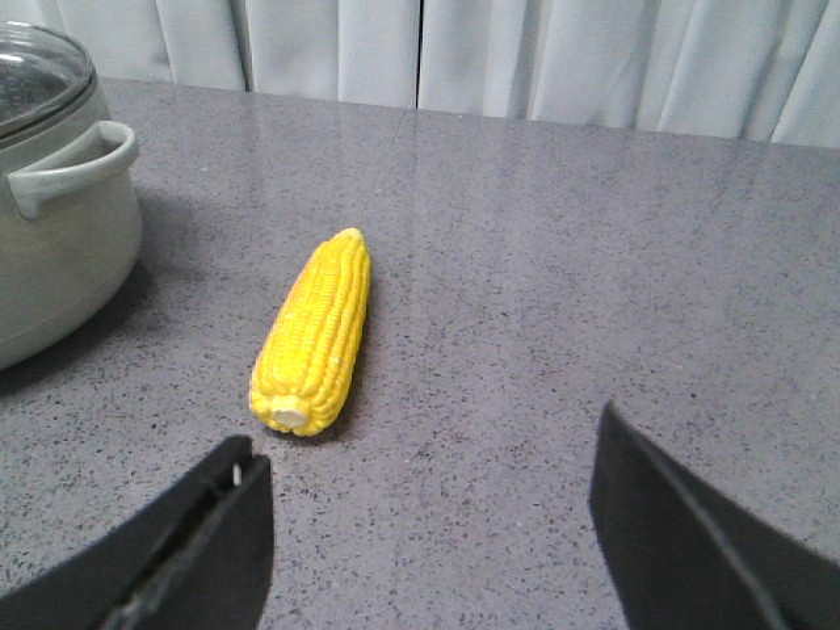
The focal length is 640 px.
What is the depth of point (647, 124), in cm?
71.3
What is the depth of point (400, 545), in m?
0.299
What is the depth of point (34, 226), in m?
0.331
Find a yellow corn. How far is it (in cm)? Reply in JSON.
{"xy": [302, 374], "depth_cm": 32.2}
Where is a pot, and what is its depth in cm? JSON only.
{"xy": [71, 229], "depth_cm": 35.1}
